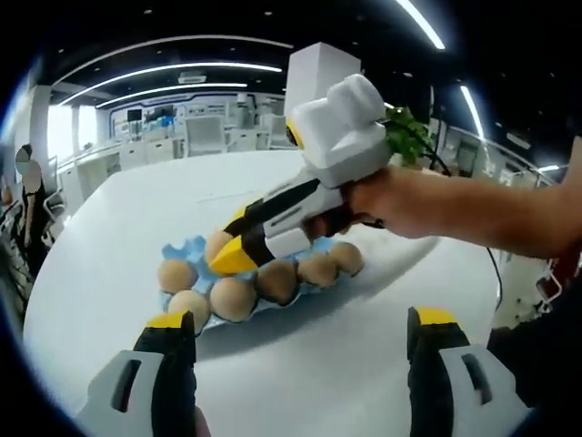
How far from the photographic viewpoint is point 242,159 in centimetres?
81.8

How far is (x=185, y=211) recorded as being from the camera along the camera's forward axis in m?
0.367

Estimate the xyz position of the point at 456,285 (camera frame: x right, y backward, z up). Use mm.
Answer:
(280, -237, -110)

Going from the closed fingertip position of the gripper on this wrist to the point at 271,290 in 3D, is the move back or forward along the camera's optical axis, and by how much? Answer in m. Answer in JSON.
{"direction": "forward", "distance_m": 0.050}

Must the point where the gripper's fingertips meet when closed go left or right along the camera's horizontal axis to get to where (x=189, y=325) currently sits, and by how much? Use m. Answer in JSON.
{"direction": "left", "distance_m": 0.058}

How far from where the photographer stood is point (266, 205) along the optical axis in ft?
0.636

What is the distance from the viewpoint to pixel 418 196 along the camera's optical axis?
0.132 m

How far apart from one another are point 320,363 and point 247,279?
0.359 feet

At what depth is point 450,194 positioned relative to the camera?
0.408 feet

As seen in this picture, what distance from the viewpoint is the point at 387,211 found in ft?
0.466

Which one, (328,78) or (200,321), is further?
(328,78)

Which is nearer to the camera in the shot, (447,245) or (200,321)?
(200,321)

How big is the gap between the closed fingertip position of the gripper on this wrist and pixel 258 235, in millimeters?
54

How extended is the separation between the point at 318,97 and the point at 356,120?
3.386 meters

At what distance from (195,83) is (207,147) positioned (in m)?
4.916

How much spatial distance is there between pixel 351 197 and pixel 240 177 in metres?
0.510

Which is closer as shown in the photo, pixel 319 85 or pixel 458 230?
pixel 458 230

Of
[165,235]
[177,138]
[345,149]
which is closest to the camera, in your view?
[345,149]

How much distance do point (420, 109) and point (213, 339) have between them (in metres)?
4.856

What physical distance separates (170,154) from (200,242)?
8.107 ft

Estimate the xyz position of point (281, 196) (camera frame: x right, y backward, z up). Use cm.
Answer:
(-1.6, -19.0, 2.6)

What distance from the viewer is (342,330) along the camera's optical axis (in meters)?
0.181

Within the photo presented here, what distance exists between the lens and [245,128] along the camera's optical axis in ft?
10.147

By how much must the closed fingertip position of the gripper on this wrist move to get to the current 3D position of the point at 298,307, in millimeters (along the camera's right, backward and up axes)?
(4, -81, -46)

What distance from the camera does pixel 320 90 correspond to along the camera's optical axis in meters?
2.728

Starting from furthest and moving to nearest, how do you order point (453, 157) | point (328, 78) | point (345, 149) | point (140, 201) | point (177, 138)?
point (453, 157), point (328, 78), point (177, 138), point (140, 201), point (345, 149)

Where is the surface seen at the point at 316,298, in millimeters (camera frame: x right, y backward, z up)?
(23, -219, -91)
